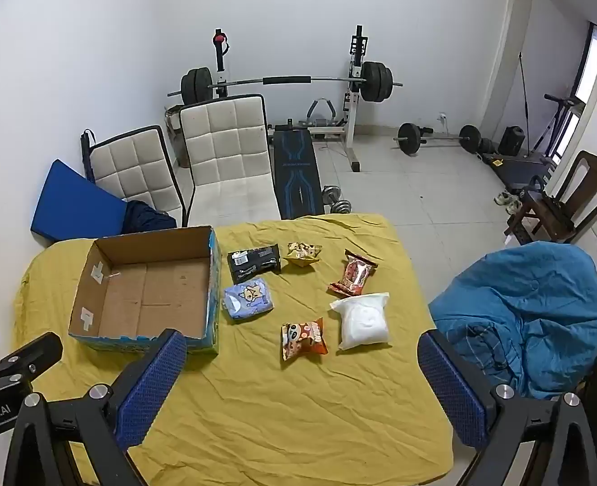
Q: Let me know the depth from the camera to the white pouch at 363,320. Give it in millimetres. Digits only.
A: 513
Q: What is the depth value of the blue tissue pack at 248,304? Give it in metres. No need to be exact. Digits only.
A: 0.55
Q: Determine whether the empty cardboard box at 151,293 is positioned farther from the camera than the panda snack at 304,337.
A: Yes
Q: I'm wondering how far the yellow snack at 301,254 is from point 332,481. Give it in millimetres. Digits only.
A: 472
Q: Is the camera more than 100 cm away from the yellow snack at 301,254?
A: No
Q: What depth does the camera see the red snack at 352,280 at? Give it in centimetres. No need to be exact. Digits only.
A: 59
